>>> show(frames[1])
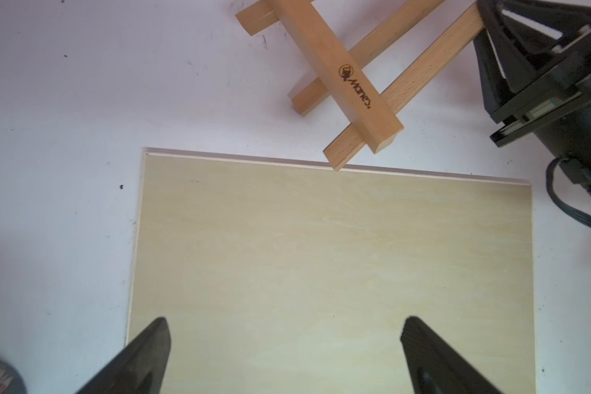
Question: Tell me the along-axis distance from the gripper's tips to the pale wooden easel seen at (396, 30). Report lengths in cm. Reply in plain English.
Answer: Depth-wise, along the approach, the pale wooden easel seen at (396, 30) lies in front of the fingers by 20.9 centimeters.

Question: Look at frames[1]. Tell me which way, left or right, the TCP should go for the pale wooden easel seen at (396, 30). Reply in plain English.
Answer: In the photo, the pale wooden easel seen at (396, 30) is found to the right of the gripper.

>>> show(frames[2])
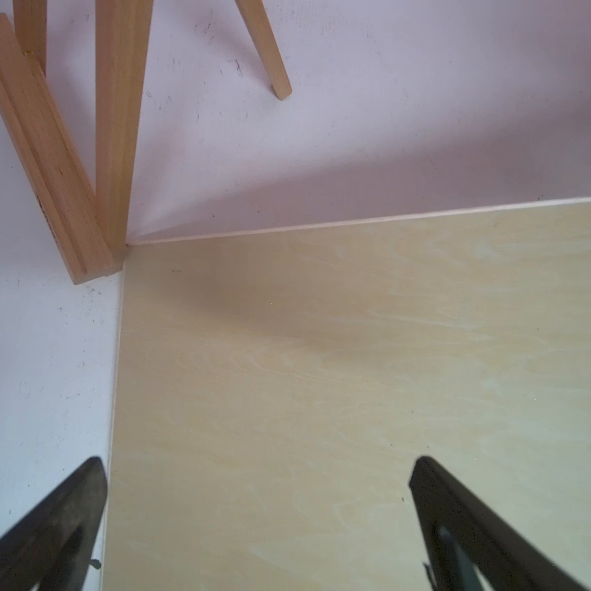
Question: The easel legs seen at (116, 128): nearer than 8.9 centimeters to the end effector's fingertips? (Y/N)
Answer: N

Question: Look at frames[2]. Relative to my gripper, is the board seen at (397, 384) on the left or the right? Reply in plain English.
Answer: In the photo, the board seen at (397, 384) is found to the right of the gripper.

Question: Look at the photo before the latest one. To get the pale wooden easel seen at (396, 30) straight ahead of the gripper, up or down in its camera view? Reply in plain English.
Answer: Pointing the TCP at the pale wooden easel seen at (396, 30) means moving it in the image up.

